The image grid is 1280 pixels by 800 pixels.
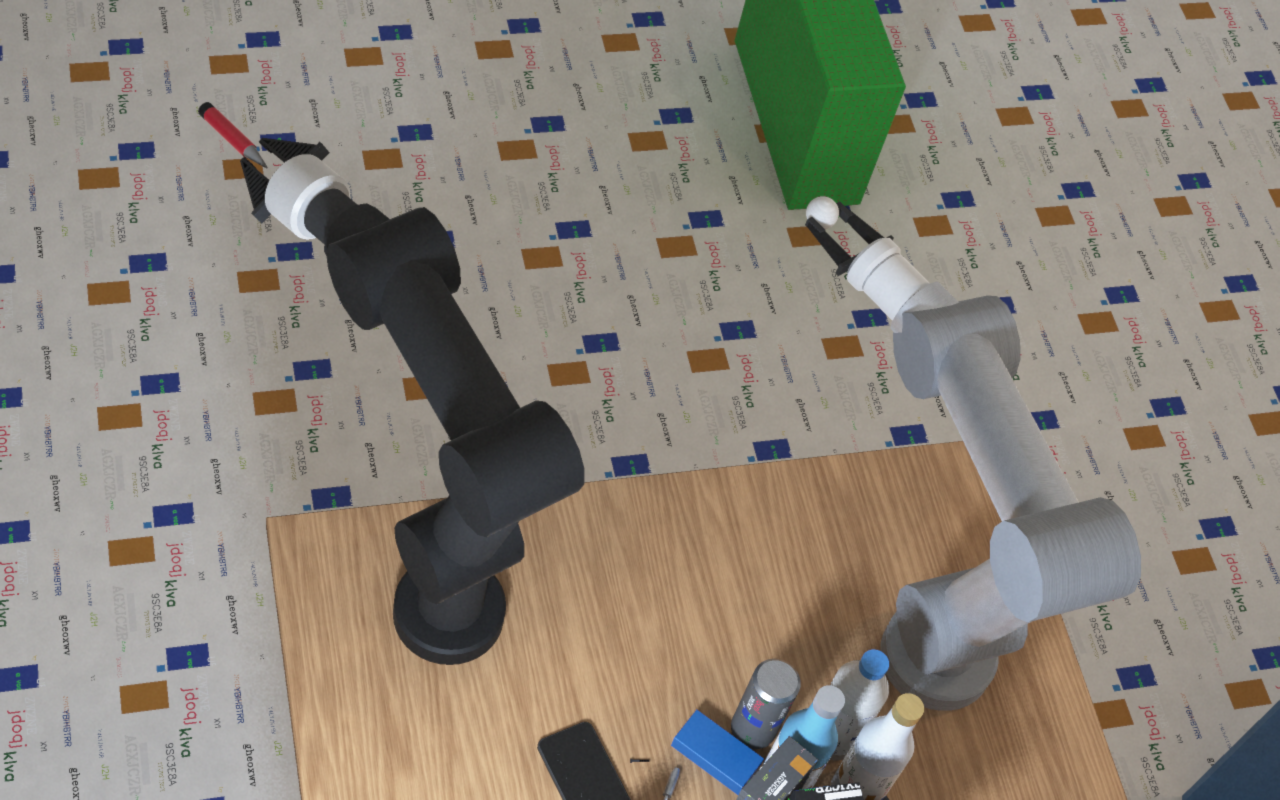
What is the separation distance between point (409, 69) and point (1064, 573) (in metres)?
2.332

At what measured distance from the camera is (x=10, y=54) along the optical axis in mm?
3769

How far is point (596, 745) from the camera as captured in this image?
2.175 meters

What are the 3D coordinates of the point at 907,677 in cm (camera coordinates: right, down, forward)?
(30.9, 32.0, 225.0)

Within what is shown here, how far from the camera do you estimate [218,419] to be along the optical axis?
339.7 cm

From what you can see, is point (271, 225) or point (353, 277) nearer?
point (353, 277)

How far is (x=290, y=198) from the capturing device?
2061mm

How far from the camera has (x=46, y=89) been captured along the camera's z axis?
3736 millimetres

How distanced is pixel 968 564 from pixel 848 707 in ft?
1.166

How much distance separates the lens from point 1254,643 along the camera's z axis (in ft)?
11.369

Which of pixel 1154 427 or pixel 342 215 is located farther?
pixel 1154 427

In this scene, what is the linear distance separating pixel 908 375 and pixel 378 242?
670 mm

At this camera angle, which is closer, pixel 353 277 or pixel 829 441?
pixel 353 277

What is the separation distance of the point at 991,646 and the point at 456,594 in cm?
60.1

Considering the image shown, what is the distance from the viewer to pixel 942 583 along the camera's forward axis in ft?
7.191

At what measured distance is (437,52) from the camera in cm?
393.7

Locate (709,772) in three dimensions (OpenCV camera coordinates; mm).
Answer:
(78, 417, 2181)
